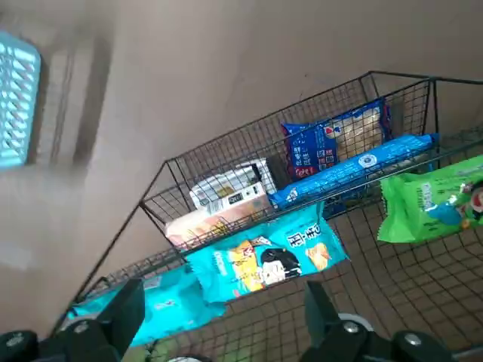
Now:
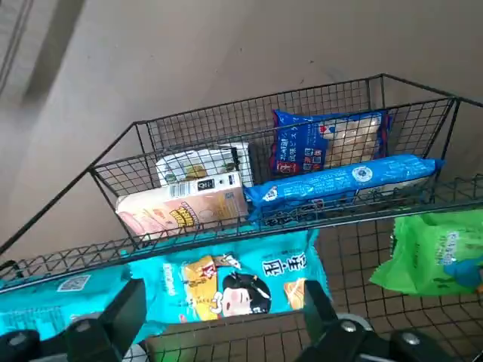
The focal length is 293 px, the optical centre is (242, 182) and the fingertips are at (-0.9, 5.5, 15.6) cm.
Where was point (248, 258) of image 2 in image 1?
[275, 236]
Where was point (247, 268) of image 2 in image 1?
[276, 244]
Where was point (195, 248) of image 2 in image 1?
[234, 234]
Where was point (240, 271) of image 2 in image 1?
[271, 246]
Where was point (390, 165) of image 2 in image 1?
[391, 148]
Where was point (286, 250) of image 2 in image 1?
[302, 224]
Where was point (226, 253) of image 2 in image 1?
[258, 235]
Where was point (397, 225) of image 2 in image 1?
[384, 188]
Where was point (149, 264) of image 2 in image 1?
[202, 254]
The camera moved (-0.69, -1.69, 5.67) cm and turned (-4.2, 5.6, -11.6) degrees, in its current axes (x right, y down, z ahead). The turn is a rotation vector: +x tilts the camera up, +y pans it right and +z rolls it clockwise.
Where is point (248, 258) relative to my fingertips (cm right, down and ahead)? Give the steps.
Same point in image 1: (275, 236)
Lens distortion: small
Corrected for the turn = (275, 236) rotated by (4.2, -5.6, 11.6) degrees = (237, 217)
Shift in y = 217 - 258 = -41 px
Pixels from centre = 217 - 182 = 35 px
Depth = (focal length · move down - pixels from centre · move ahead) / shift = (293 · (-1.69) - 35 · 5.67) / (-41) = (-495.17 - 198.45) / (-41) = -693.62 / (-41) = 16.9 cm
Right of the camera = (x - centre x) · depth / focal length = (248 - 242) · 16.9 / 293 = 0.3 cm
Down from the camera = (y - centre y) · depth / focal length = (258 - 182) · 16.9 / 293 = 4.4 cm
From the fingertips = (right, down, depth) - fingertips = (0.3, 4.4, 16.9) - (-0.9, 5.5, 15.6) = (1.2, -1.1, 1.3) cm
Between the fingers? maybe
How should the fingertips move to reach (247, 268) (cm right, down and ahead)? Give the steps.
Same point in image 1: (276, 244)
Lens distortion: small
Corrected for the turn = (276, 244) rotated by (4.2, -5.6, 11.6) degrees = (236, 224)
Shift in y = 224 - 268 = -44 px
Pixels from centre = 224 - 182 = 42 px
Depth = (focal length · move down - pixels from centre · move ahead) / shift = (293 · (-1.69) - 42 · 5.67) / (-44) = (-495.17 - 238.14) / (-44) = -733.31 / (-44) = 16.7 cm
Right of the camera = (x - centre x) · depth / focal length = (247 - 242) · 16.7 / 293 = 0.3 cm
Down from the camera = (y - centre y) · depth / focal length = (268 - 182) · 16.7 / 293 = 4.9 cm
From the fingertips = (right, down, depth) - fingertips = (0.3, 4.9, 16.7) - (-0.9, 5.5, 15.6) = (1.2, -0.6, 1.1) cm
Between the fingers? maybe
